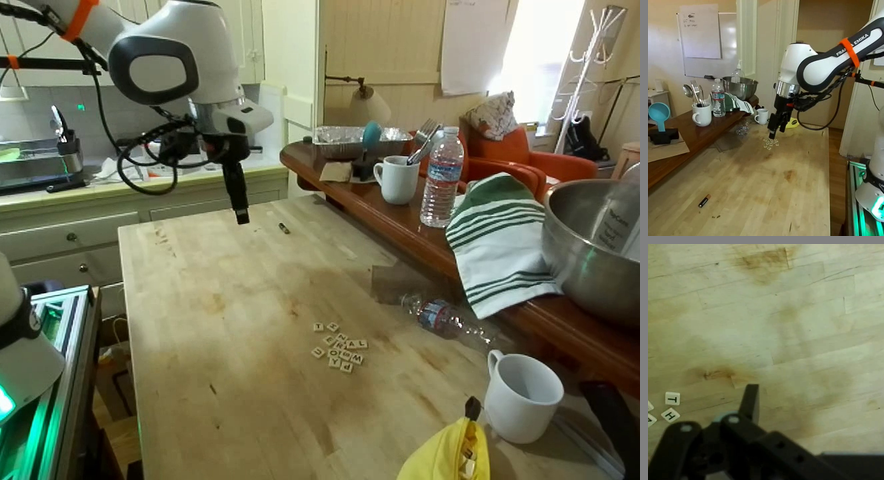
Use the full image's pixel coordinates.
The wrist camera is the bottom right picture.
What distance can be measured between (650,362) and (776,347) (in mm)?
163

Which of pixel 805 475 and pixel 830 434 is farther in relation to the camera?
pixel 830 434

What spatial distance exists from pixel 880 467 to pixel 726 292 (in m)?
0.268

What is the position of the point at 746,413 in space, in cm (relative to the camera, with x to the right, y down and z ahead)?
(-0.9, 2.5, 12.6)

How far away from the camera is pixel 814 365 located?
1.189ft

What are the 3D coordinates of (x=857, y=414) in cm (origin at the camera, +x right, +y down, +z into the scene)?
(14.3, 8.1, 40.5)

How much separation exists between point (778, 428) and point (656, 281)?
261 mm

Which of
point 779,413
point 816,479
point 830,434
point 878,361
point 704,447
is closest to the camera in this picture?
point 816,479

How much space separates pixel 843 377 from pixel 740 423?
28.9 centimetres

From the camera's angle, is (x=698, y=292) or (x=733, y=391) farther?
(x=733, y=391)

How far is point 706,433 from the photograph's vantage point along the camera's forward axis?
4.51 inches

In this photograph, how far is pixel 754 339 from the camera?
1.115 feet

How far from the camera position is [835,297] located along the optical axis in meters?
0.322

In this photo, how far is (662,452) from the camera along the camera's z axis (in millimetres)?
95

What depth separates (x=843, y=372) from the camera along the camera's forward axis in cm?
37.0

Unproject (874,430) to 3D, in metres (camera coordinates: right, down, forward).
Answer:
(0.178, 0.113, 0.423)

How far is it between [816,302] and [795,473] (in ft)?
0.899

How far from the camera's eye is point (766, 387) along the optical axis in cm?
37.3

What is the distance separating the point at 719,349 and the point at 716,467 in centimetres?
23.9

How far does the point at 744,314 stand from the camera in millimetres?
325

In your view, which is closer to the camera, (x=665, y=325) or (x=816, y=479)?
(x=816, y=479)

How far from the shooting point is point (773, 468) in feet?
0.276

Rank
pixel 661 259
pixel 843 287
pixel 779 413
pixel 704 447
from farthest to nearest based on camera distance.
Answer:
pixel 779 413
pixel 843 287
pixel 661 259
pixel 704 447
